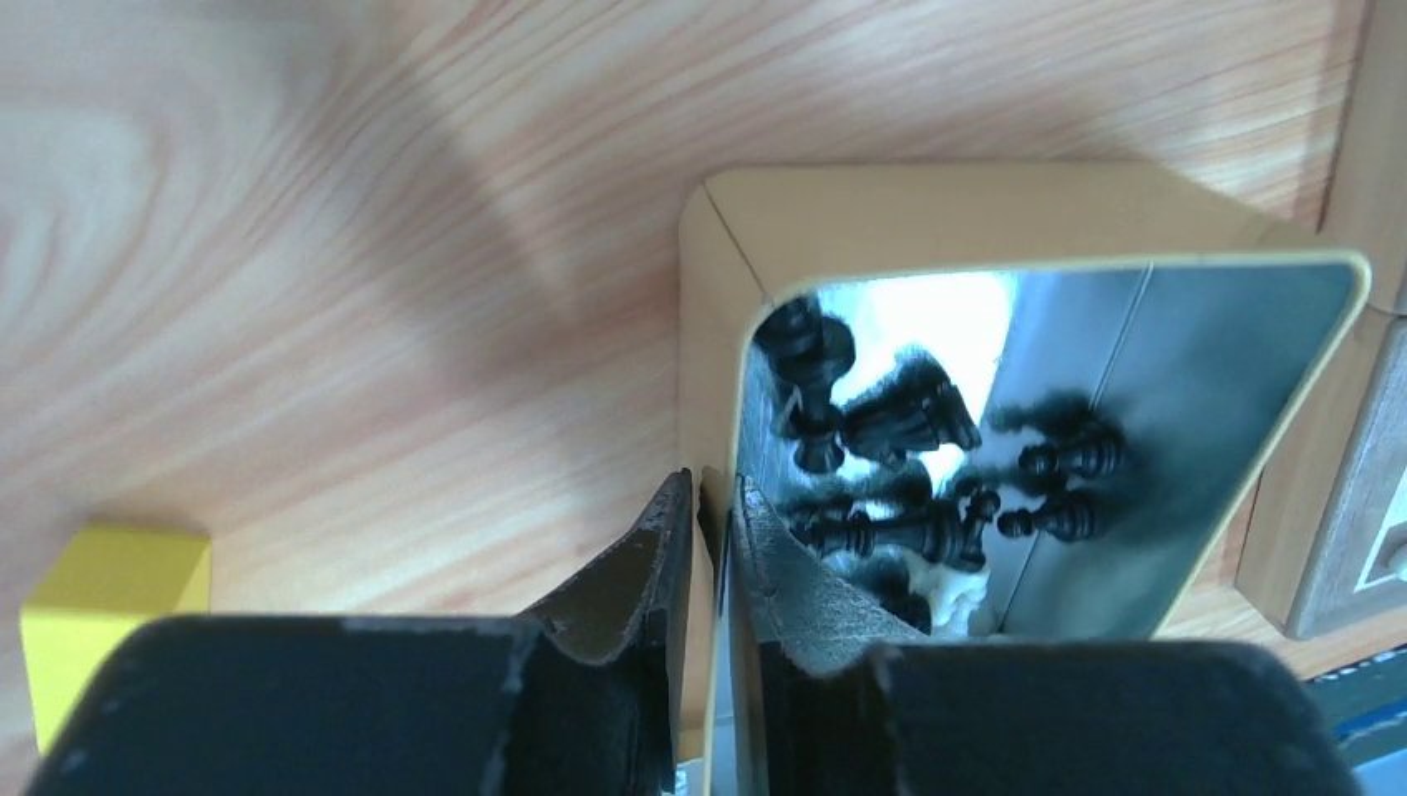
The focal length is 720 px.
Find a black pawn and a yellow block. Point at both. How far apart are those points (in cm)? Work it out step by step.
Black pawn: at (1062, 518), depth ~ 18.9 cm
Yellow block: at (130, 576), depth ~ 15.0 cm
Gap across the image ~ 21.6 cm
Depth gap = 18.9 - 15.0 = 3.9 cm
Straight-line distance = sqrt(gap across the image**2 + depth gap**2) = sqrt(21.6**2 + 3.9**2) = 21.9 cm
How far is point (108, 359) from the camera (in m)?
0.14
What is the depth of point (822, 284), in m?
0.11
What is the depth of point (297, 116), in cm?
12.1
